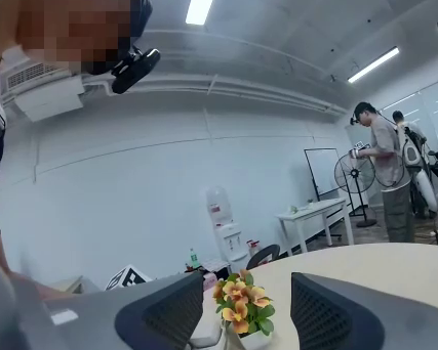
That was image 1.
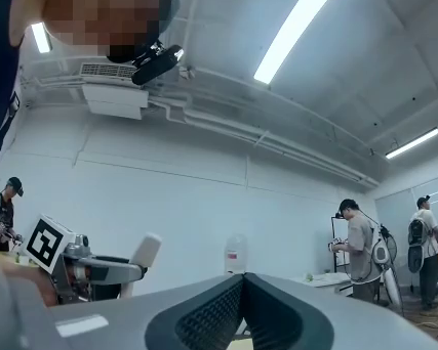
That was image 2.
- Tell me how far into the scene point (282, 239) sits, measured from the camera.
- Around 7 feet.
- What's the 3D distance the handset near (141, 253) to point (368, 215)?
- Looks like 17 feet.
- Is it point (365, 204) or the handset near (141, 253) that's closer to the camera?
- Going with the handset near (141, 253).
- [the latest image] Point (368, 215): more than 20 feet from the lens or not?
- No
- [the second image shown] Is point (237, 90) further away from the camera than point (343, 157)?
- No
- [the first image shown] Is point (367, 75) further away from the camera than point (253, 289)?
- Yes
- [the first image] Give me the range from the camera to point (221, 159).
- That's 8 feet.
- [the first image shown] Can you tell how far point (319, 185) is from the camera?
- About 8 feet.
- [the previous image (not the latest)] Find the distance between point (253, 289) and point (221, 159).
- That's roughly 7 feet.
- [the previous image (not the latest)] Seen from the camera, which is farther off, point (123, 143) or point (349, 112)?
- Point (349, 112) is more distant.
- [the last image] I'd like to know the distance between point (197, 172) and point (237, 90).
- Straight line: 5 feet.
